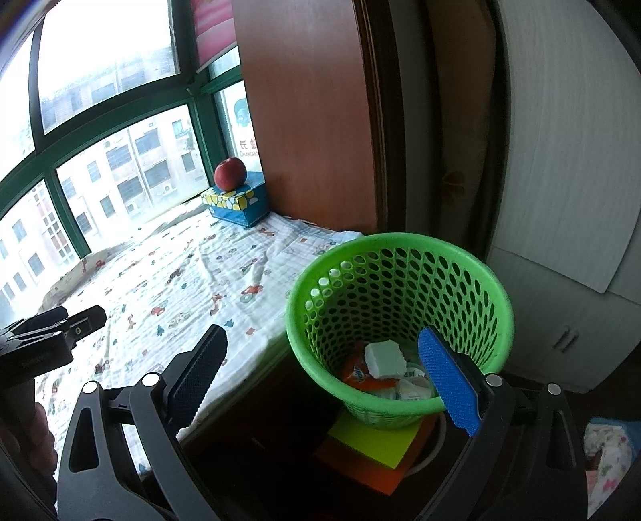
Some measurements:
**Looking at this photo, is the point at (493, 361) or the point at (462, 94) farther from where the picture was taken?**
point at (462, 94)

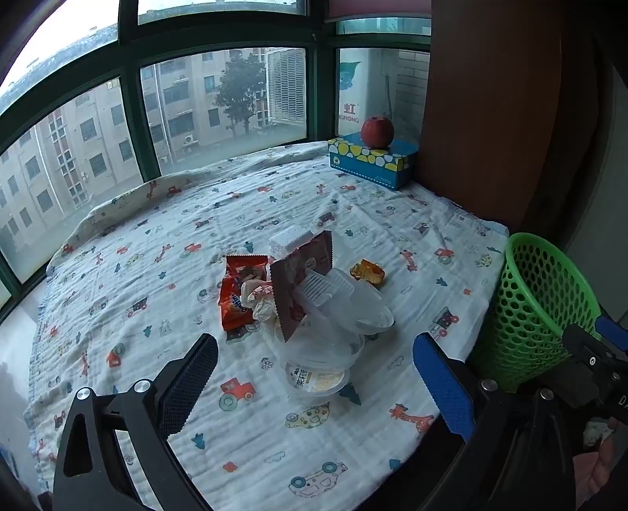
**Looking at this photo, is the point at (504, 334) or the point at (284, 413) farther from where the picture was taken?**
point at (504, 334)

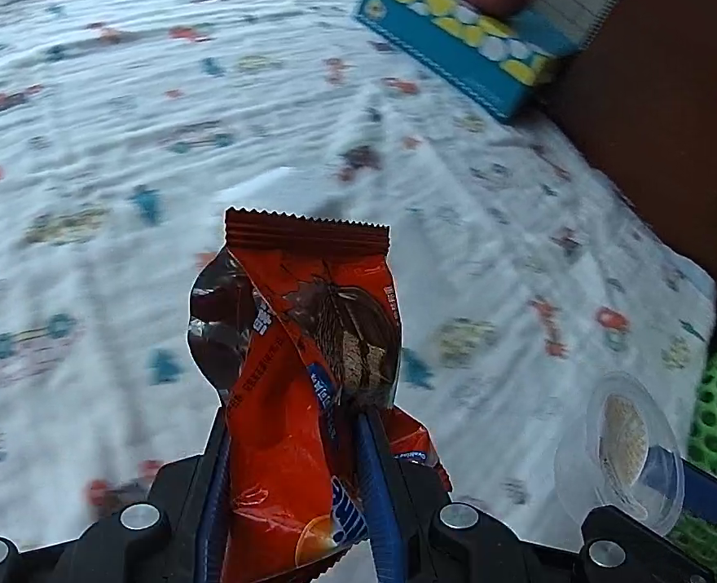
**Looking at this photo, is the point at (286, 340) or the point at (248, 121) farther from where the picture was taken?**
point at (248, 121)

